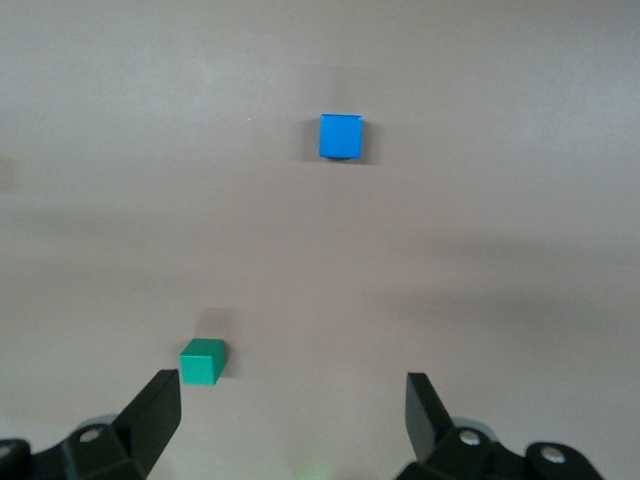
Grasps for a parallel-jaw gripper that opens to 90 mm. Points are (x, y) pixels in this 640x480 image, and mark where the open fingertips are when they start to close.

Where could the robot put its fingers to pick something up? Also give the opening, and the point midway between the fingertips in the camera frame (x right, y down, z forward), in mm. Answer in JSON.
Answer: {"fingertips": [[313, 136], [368, 137]], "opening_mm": 69, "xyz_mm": [23, -131, 484]}

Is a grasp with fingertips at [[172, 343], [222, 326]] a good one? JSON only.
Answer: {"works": false, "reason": "slips"}

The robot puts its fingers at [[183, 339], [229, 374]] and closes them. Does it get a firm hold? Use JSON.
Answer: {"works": true}

